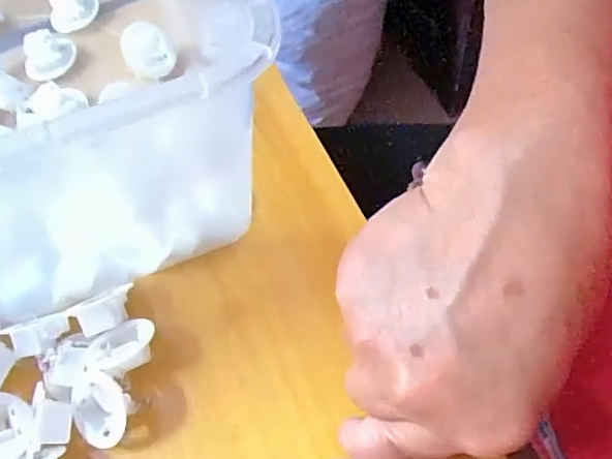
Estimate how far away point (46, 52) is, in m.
0.36
